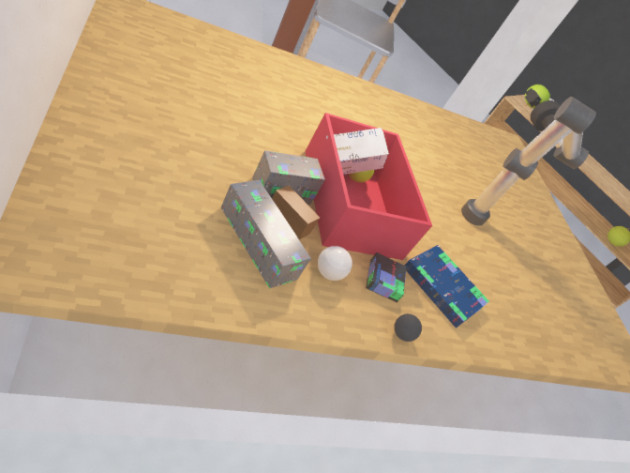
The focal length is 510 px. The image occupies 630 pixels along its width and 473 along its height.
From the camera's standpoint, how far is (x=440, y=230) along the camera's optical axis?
1259 millimetres

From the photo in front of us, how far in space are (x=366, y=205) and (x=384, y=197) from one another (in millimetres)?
63

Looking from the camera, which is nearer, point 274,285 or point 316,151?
point 274,285

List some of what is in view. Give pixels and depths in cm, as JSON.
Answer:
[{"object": "box", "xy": [290, 174], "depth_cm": 102.5}, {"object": "ball", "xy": [408, 328], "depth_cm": 93.6}, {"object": "book", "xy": [445, 285], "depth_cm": 108.7}]

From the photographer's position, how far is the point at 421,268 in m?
1.089

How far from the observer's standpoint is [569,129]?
1.084m

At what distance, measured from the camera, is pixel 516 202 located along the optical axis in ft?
4.983

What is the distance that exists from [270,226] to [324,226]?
16.4cm

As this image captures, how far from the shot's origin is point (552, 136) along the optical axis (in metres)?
1.112

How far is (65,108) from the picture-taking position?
1001 millimetres

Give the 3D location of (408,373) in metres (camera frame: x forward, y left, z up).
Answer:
(1.861, -0.344, -0.507)

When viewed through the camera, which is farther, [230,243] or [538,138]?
[538,138]

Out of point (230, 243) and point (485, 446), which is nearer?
point (485, 446)

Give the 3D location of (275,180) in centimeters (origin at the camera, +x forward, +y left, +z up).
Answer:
(102.7, 8.1, 11.3)

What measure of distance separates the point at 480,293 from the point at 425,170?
0.436 meters

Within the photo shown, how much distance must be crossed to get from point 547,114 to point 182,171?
38.71 inches

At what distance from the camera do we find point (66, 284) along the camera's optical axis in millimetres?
767

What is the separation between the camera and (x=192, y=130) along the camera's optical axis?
3.657 ft
